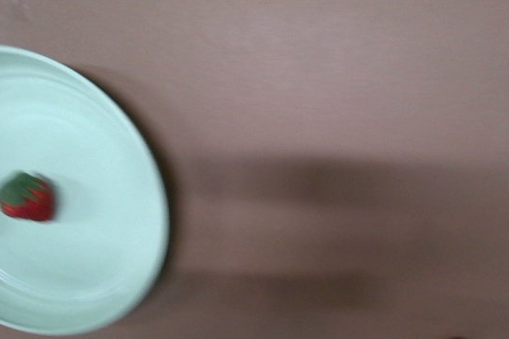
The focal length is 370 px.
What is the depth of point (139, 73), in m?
0.240
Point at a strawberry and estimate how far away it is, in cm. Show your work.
Position in the image: (25, 197)
Opposite edges: (23, 218), (29, 176)
Apparent span = √((29 − 23)² + (218 − 176)²) = 42 px
Physical span ≈ 2.9 cm
Depth = focal length × physical span ÷ apparent span = 370 × 2.9 ÷ 42 = 25.5 cm
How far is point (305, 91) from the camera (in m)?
0.234
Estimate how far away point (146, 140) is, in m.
0.252
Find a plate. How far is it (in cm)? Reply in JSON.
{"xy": [64, 276], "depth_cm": 28.2}
